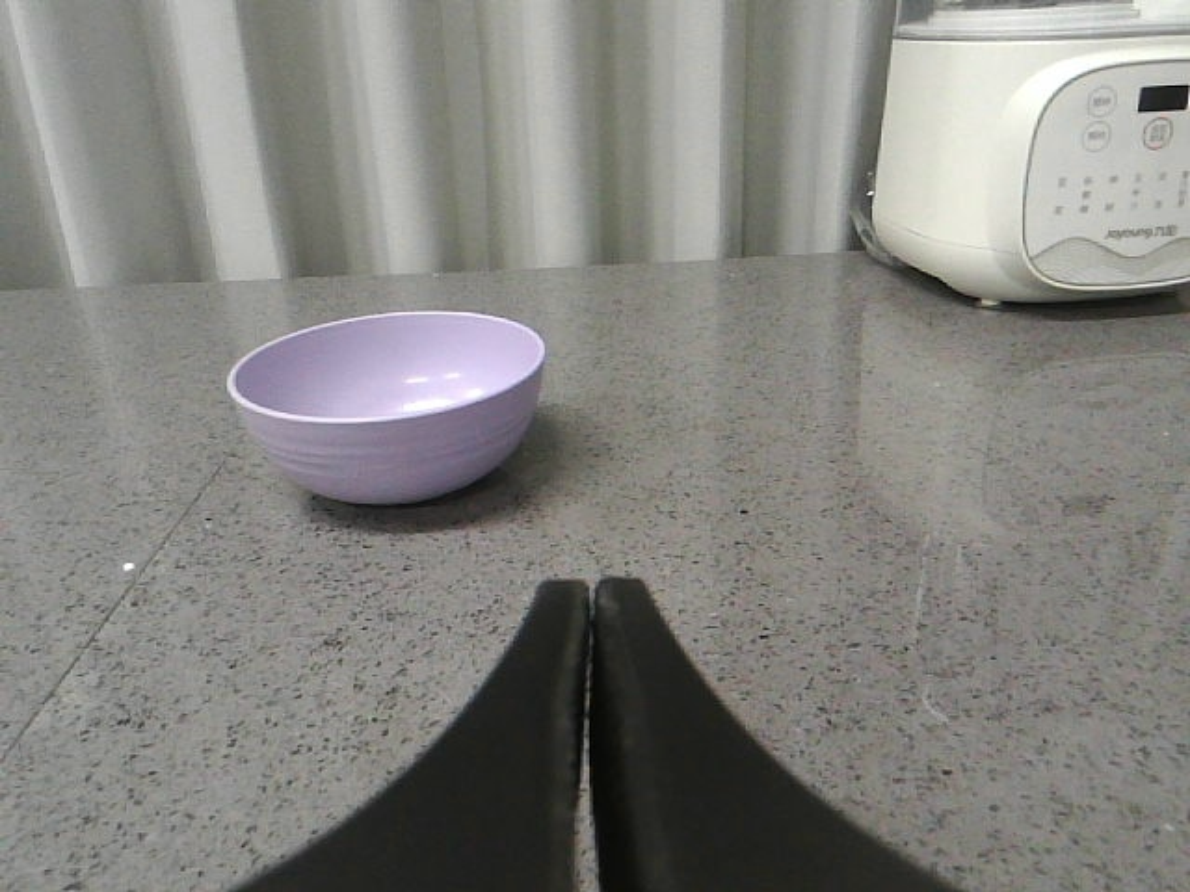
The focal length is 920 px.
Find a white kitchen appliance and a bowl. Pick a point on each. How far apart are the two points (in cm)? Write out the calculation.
White kitchen appliance: pixel (1034, 162), depth ~ 53.7 cm
Bowl: pixel (398, 381), depth ~ 45.5 cm
Gap across the image ~ 37.3 cm
Depth gap = 53.7 - 45.5 = 8.2 cm
Total distance = sqrt(gap across the image**2 + depth gap**2) = sqrt(37.3**2 + 8.2**2) = 38.2 cm
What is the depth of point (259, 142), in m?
0.720
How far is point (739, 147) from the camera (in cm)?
75.5
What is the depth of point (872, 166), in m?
0.753
